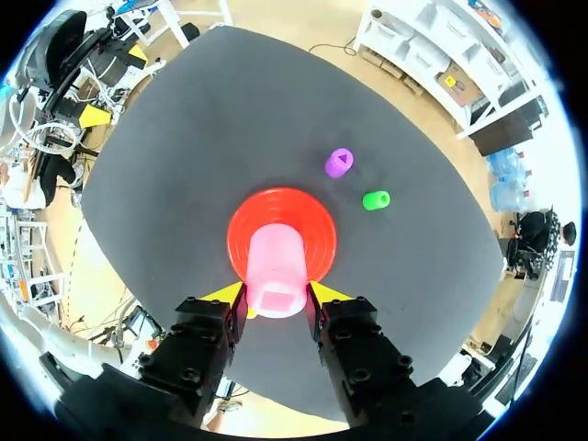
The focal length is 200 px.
How far from the camera would you say the pink cylinder at (277, 269) is?
1) 0.099 meters
2) 0.169 meters
1
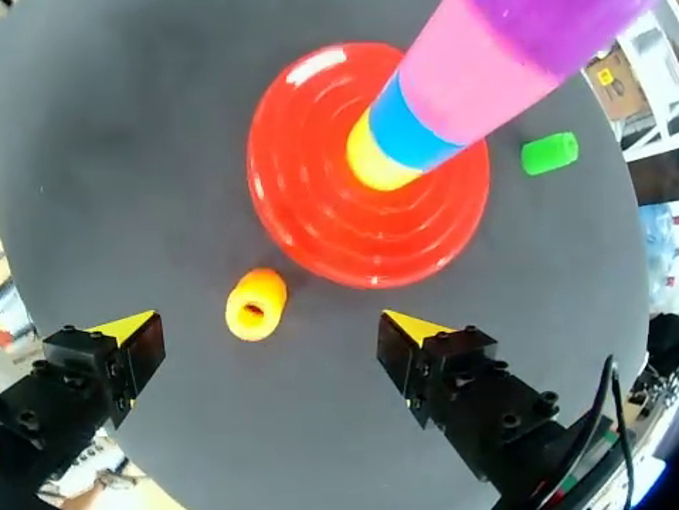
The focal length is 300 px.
How far from the camera would you say the orange cylinder at (257, 305) is?
1) 0.244 meters
2) 0.142 meters
2
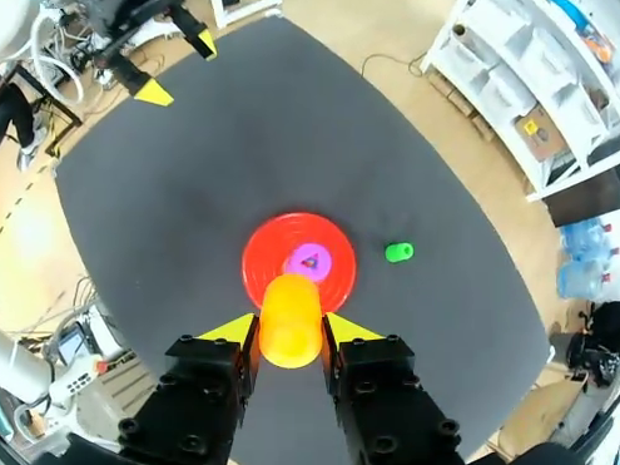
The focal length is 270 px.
How far from the camera would you say the surface at (296, 221) is?
1) 0.675 meters
2) 0.231 meters
3) 0.395 meters
3
